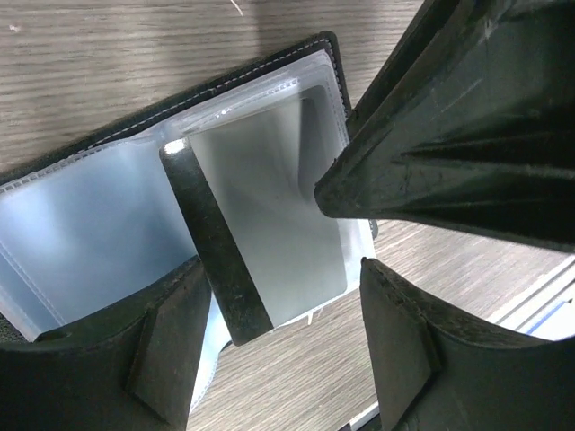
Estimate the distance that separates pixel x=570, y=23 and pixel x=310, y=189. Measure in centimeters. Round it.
Roughly 10 centimeters.
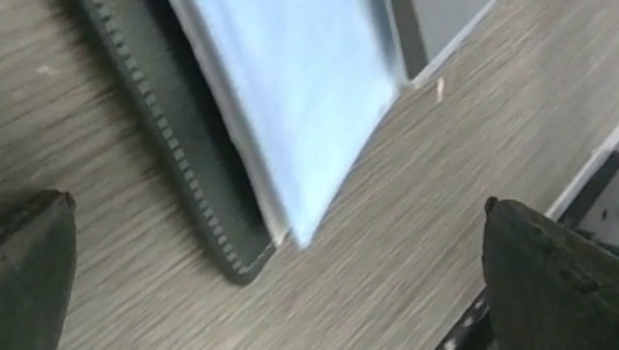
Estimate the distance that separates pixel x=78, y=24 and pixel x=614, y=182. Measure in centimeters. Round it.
Roughly 34 centimeters.
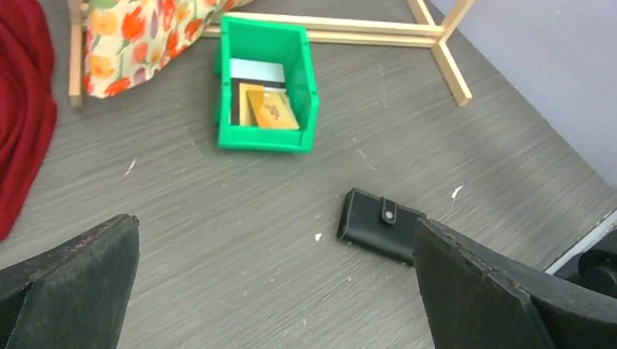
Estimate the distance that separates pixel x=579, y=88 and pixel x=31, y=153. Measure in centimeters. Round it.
Roughly 83 centimeters.
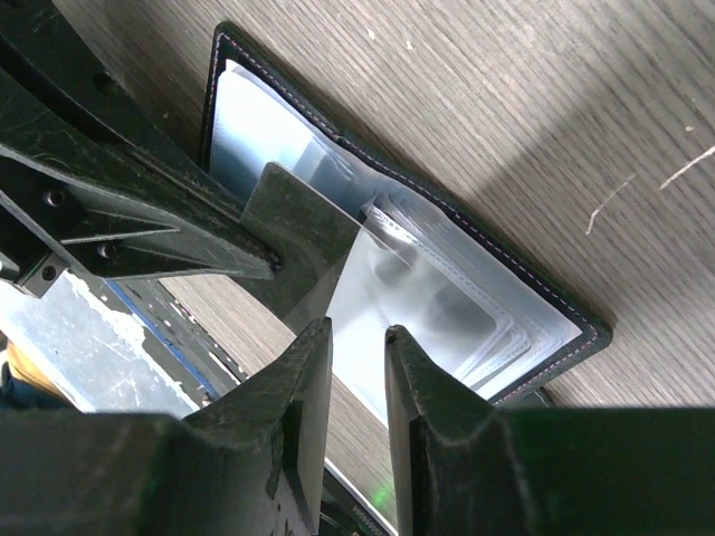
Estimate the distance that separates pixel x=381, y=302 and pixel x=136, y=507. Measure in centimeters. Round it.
Roughly 14 centimeters.
